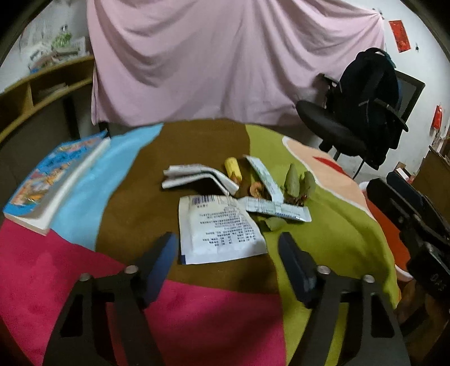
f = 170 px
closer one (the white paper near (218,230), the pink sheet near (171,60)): The white paper
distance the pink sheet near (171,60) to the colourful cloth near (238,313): 97.0 centimeters
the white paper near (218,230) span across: 6.2 centimeters
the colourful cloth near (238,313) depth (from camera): 9.0 centimeters
